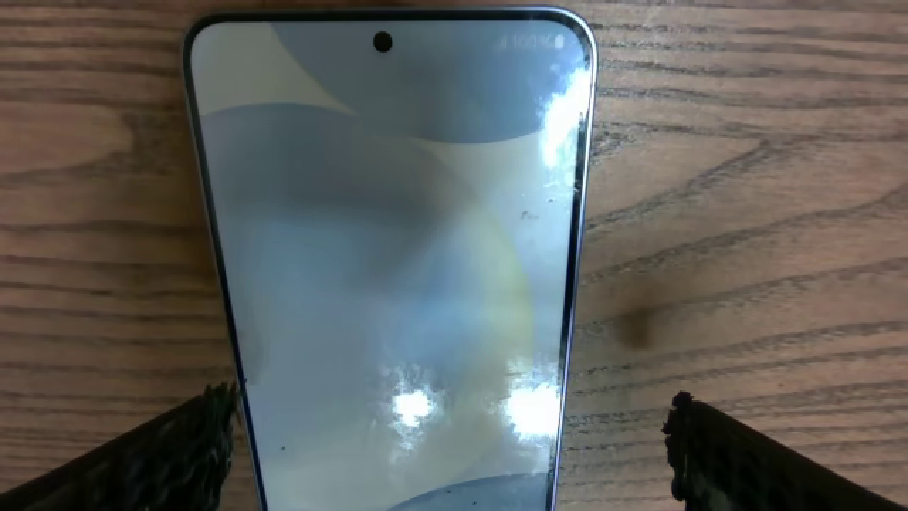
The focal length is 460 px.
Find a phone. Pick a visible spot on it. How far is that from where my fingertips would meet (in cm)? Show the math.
Where the fingertips would meet: at (450, 419), depth ~ 9.5 cm
Phone: at (392, 121), depth ~ 8.5 cm
Forward = object depth - fingertip depth = 8.5 - 9.5 = -1.0 cm
Right of the fingertips ~ -1.1 cm
Down from the fingertips ~ -5.9 cm
Straight-line distance = sqrt(forward**2 + right**2 + down**2) = sqrt((-1.0)**2 + (-1.1)**2 + (-5.9)**2) = 6.1 cm
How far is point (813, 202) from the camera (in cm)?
9.8
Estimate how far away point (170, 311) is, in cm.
10.9
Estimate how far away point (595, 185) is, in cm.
9.7
